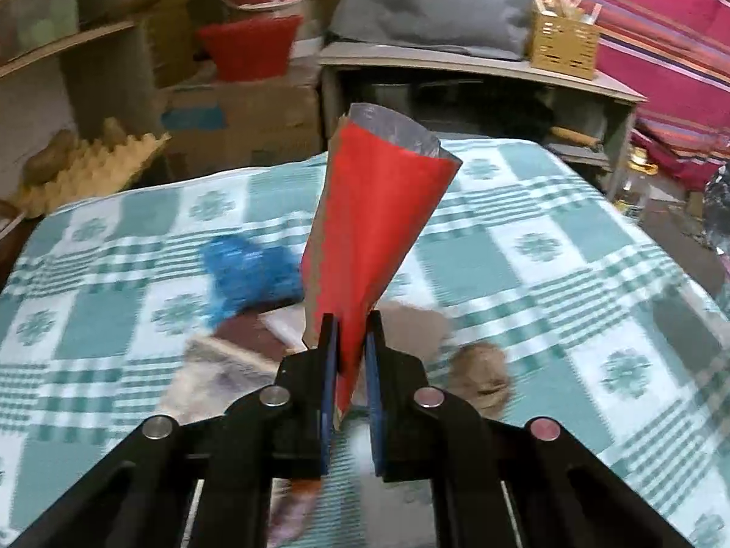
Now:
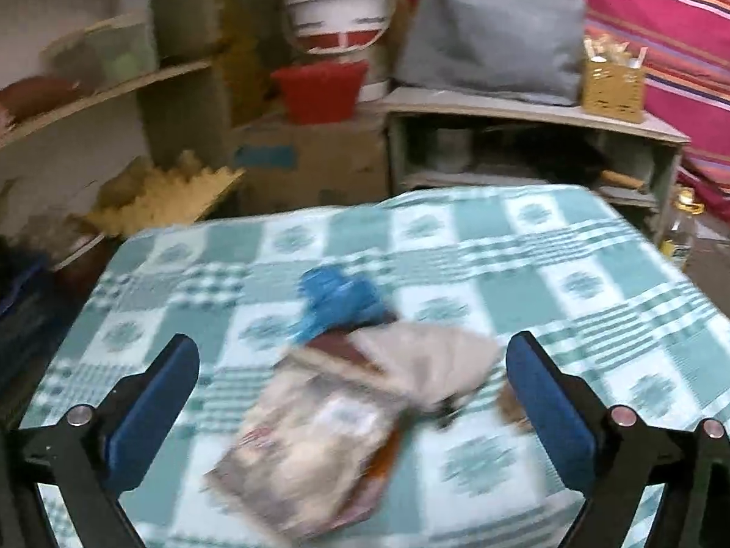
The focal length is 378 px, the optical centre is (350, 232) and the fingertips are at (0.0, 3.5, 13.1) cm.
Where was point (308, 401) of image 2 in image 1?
[217, 401]
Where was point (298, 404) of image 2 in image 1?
[205, 405]
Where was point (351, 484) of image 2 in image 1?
[278, 499]
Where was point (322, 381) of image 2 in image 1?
[233, 376]
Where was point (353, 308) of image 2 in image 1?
[265, 283]
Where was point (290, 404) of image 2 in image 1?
[195, 404]
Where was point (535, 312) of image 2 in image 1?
[486, 279]
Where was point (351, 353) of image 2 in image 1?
[265, 340]
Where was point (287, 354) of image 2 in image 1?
[192, 342]
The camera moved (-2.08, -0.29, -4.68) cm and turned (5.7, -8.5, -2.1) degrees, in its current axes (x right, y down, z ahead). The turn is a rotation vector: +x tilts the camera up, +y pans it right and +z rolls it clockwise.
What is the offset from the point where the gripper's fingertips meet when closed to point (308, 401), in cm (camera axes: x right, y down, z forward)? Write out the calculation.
Match in image 1: (217, 401)
Lens distortion: too large to triangulate
Depth by eye ≈ 21.7 cm
Right of the camera ≈ -2.6 cm
Down from the camera ≈ 10.5 cm
Offset = (right, down, depth) − fingertips = (-2.6, 10.5, 21.7) − (0.0, 3.5, 13.1) = (-2.6, 7.0, 8.6) cm
Between the fingers? no
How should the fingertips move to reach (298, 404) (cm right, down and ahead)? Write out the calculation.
Match in image 1: (205, 405)
Lens distortion: too large to triangulate
Depth by eye ≈ 21.7 cm
Right of the camera ≈ -3.3 cm
Down from the camera ≈ 10.8 cm
Offset = (right, down, depth) − fingertips = (-3.3, 10.8, 21.7) − (0.0, 3.5, 13.1) = (-3.3, 7.3, 8.6) cm
Between the fingers? no
